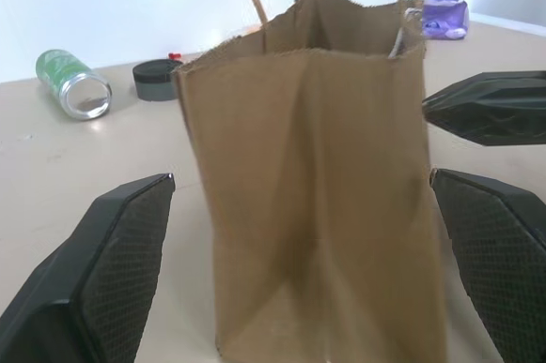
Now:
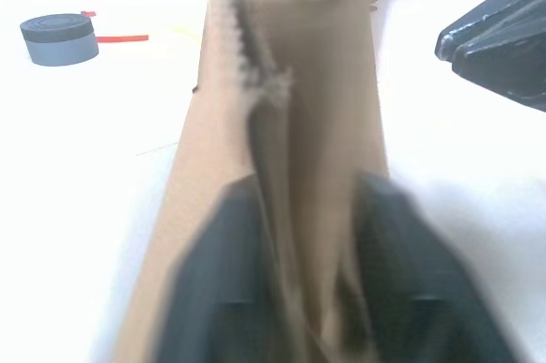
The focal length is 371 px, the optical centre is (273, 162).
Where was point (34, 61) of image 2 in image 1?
[140, 97]
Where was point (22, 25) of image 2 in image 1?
[134, 69]
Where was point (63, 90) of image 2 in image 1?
[165, 121]
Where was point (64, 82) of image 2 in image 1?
[164, 114]
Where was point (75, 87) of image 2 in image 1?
[174, 119]
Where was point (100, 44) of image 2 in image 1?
hidden
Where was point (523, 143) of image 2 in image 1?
[539, 174]
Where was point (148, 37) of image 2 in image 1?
hidden
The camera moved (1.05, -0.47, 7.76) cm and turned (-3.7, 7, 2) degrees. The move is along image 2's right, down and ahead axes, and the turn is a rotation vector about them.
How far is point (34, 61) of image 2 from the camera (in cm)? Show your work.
Same point in image 1: (140, 97)
Lens distortion: too large to triangulate
Depth ≈ 37.5 cm
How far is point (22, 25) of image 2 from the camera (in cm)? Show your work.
Same point in image 1: (134, 69)
Lens distortion: too large to triangulate
Depth ≈ 36.3 cm
